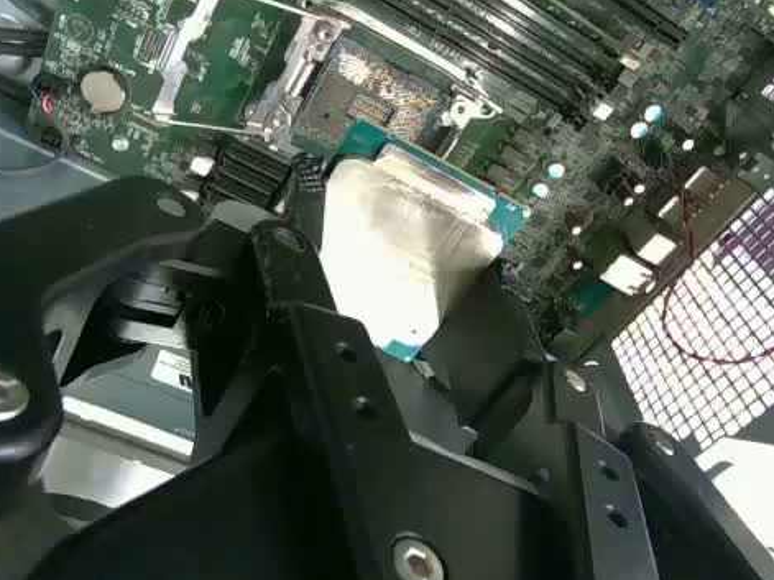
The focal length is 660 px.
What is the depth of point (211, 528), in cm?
6.4
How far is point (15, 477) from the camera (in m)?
0.059
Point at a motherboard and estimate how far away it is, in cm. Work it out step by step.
Position in the image: (551, 41)
Endpoints: (30, 113), (725, 113)
Size in pixels = 725 - 30 = 695 px
Real size ≈ 32.9 cm
Distance = focal length × real size / size in pixels = 660 × 32.9 / 695 = 31.2 cm
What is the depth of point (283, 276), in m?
0.100
